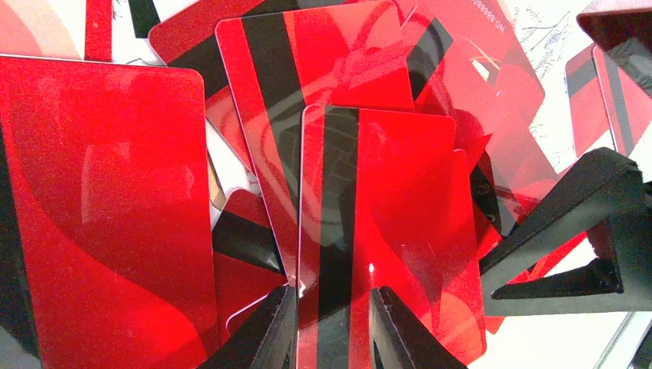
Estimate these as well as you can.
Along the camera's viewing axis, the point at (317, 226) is 9.7 cm out.
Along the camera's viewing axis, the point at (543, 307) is 13.4 cm out.
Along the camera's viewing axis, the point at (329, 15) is 9.3 cm out.
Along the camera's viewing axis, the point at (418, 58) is 11.2 cm out.
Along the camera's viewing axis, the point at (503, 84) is 13.6 cm out.
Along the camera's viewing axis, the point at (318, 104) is 9.3 cm out.
